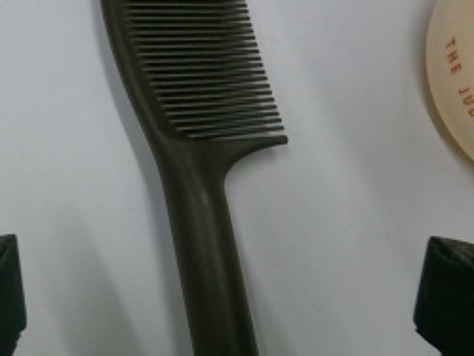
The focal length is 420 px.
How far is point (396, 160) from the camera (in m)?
0.152
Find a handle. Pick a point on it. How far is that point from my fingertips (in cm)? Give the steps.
Where the fingertips would meet: pixel (216, 248), depth ~ 11.2 cm
Handle: pixel (219, 320), depth ~ 12.3 cm
Forward = object depth - fingertip depth = 12.3 - 11.2 = 1.1 cm
Right of the fingertips ~ 0.2 cm
Down from the fingertips ~ 2.2 cm
Total distance = sqrt(forward**2 + right**2 + down**2) = sqrt(1.1**2 + 0.2**2 + 2.2**2) = 2.5 cm
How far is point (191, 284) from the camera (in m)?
0.125
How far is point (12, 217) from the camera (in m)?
0.128
